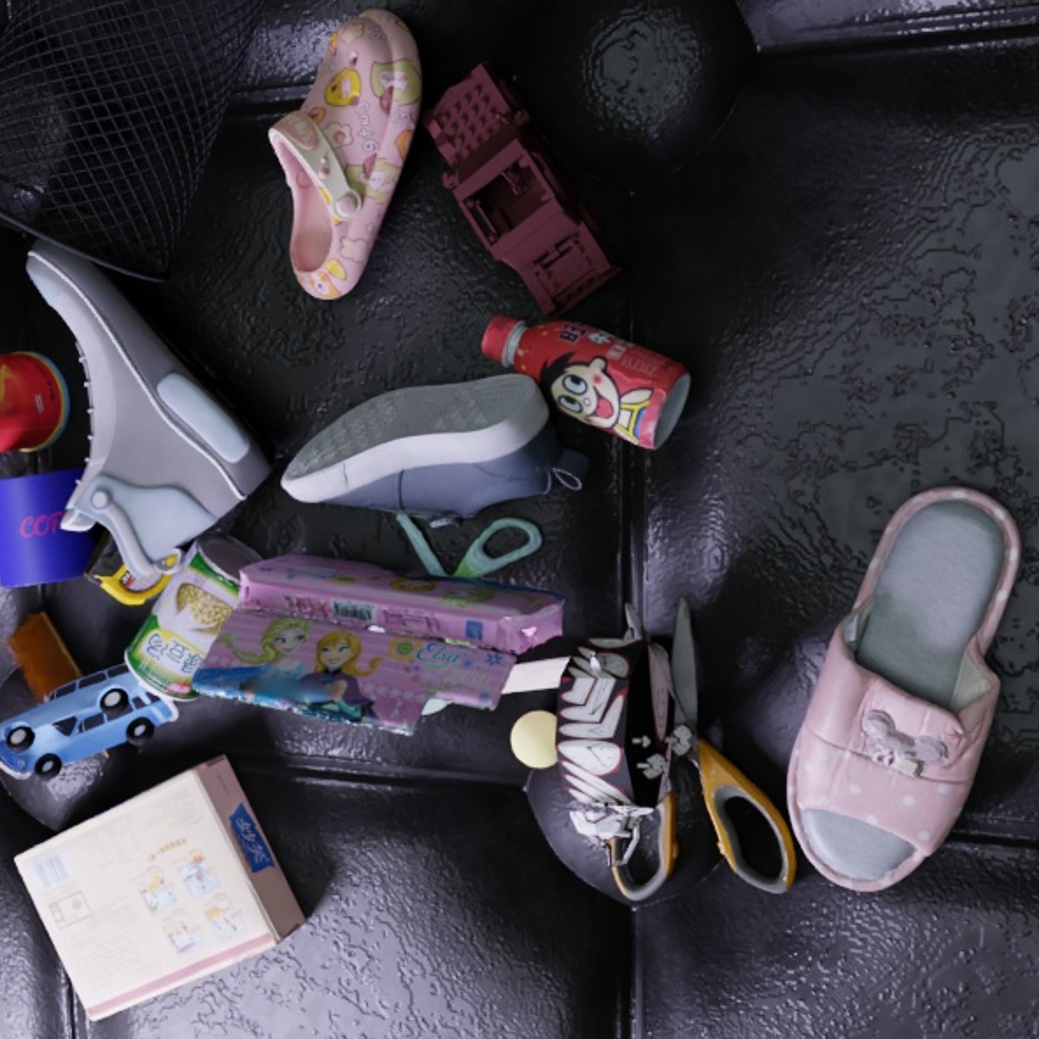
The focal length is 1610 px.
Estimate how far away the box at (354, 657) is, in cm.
111.4
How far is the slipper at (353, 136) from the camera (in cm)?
110.3
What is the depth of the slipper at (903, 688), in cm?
102.5
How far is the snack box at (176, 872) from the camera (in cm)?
130.6
